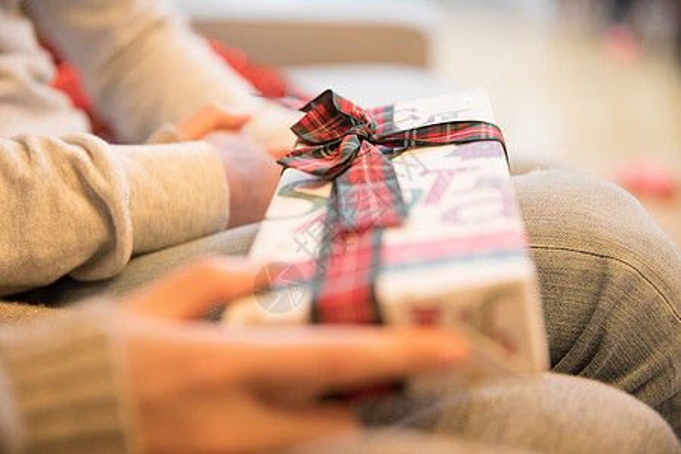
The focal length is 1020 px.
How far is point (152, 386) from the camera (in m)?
0.558
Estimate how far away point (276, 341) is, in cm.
56.1
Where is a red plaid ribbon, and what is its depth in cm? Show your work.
Pixel: (360, 194)
Edges: (330, 321), (382, 109)
Apparent size = √((382 - 330)² + (321 - 109)²) = 218 px
Real size ≈ 14.9 cm
Depth = focal length · real size / apparent size = 1020 · 14.9 / 218 = 69.7 cm
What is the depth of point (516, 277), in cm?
57.5
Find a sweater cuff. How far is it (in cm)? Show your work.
Pixel: (174, 192)
Edges: (167, 144), (180, 242)
Apparent size = √((180 - 167)² + (242 - 144)²) = 99 px
Real size ≈ 7.7 cm
Depth = focal length · real size / apparent size = 1020 · 7.7 / 99 = 79.3 cm
